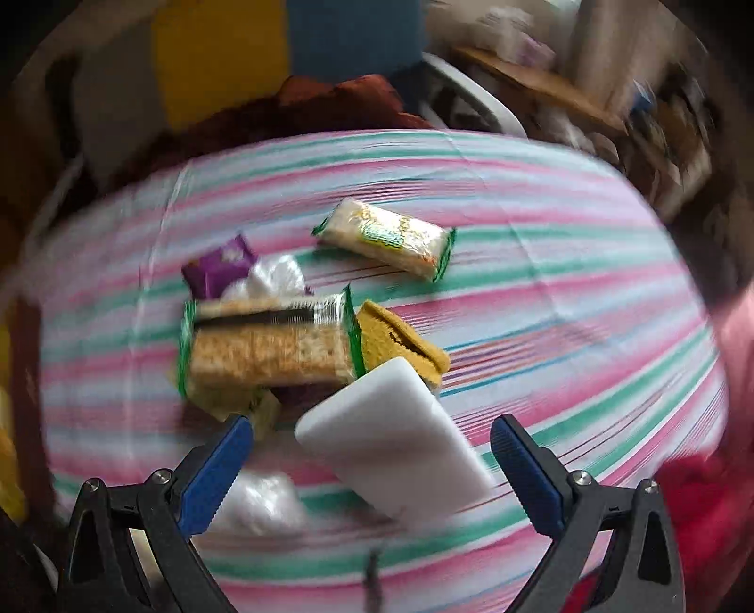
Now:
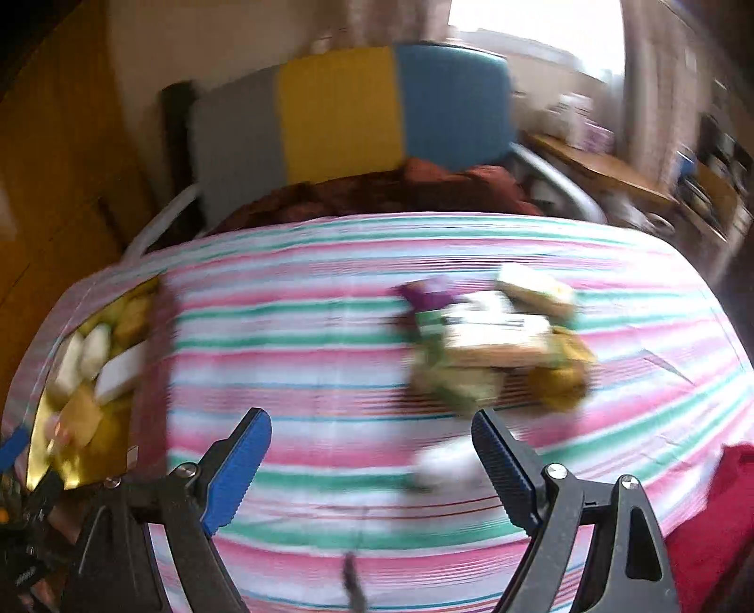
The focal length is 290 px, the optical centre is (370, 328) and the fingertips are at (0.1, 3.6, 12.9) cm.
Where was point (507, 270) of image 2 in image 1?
[338, 210]
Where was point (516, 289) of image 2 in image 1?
[345, 238]
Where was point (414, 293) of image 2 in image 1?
[194, 273]
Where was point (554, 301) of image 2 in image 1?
[404, 251]
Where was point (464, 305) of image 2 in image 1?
[245, 283]
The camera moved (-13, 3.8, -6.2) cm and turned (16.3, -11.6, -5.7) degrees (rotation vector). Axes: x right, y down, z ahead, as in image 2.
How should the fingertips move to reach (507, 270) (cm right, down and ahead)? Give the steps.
In image 1: (338, 210)
Lens distortion: too large to triangulate
Depth ≈ 30.5 cm
Right of the camera ≈ 15.9 cm
Down from the camera ≈ -6.8 cm
From the fingertips = (right, down, depth) − fingertips = (15.9, -6.8, 30.5) − (0.1, 3.6, 12.9) = (15.8, -10.4, 17.6) cm
Between the fingers? no
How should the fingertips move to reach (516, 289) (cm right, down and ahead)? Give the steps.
In image 1: (345, 238)
Lens distortion: too large to triangulate
Depth ≈ 28.9 cm
Right of the camera ≈ 16.1 cm
Down from the camera ≈ -4.4 cm
From the fingertips = (right, down, depth) − fingertips = (16.1, -4.4, 28.9) − (0.1, 3.6, 12.9) = (16.0, -8.0, 16.0) cm
Between the fingers? no
